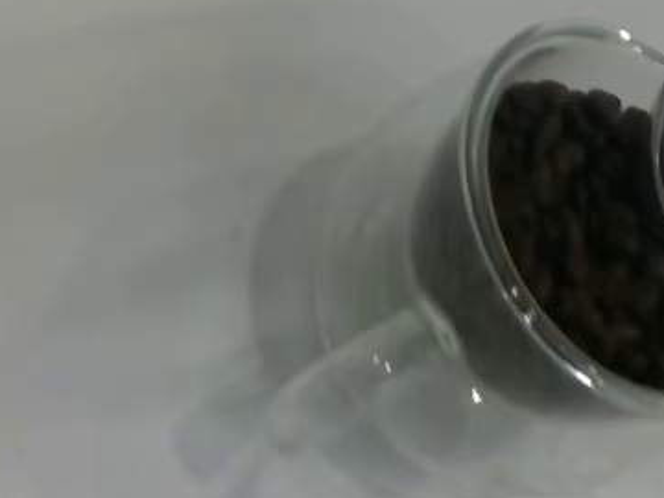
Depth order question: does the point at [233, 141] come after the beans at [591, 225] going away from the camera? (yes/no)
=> yes
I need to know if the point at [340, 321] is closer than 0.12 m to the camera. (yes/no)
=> no
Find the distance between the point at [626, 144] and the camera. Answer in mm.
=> Roughly 246 mm from the viewpoint.
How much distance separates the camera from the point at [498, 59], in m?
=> The point at [498, 59] sits about 0.233 m away.
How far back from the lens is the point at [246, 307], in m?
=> I'd estimate 0.273 m.
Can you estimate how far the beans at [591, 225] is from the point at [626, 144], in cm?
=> They're about 2.5 cm apart.
